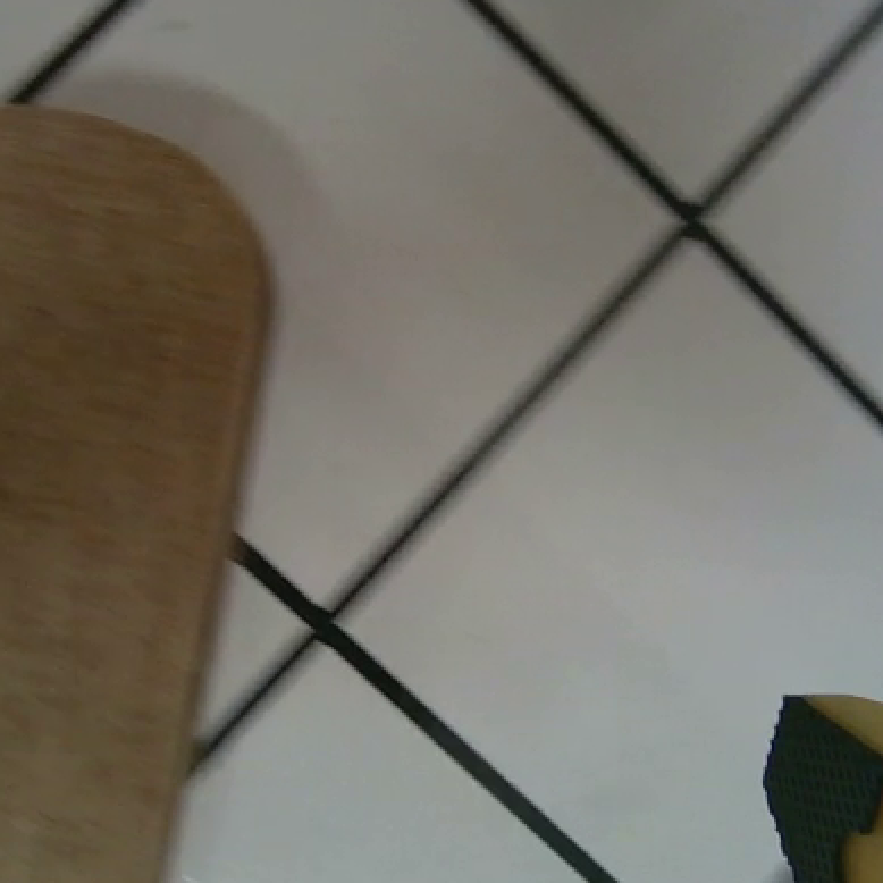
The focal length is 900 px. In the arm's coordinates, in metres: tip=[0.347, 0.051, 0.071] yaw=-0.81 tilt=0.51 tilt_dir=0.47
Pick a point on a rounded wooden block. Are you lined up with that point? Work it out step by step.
Rounded wooden block: pixel (10, 520)
Going straight down, the gripper lands at: (276, 618)
Gap right in the image: about -0.039 m
Gap up in the image: about 0.020 m
Image right, in the arm's axes = (cos(yaw), sin(yaw)) = (cos(-0.81), sin(-0.81)) = (0.689, -0.724)
Image up, in the arm's axes = (-sin(yaw), cos(yaw)) = (0.724, 0.689)
Move = gap right * image right + gap up * image up = -0.039 * (0.689, -0.724) + 0.020 * (0.724, 0.689) = (-0.012, 0.042) m
Target = tip + move = (0.347, 0.051) + (-0.012, 0.042) = (0.335, 0.093) m
Distance to move = sqrt((-0.012)^2 + 0.042^2) = 0.044 m
Lined up (within 0.02 m)? 0.044 >= 0.02, so no
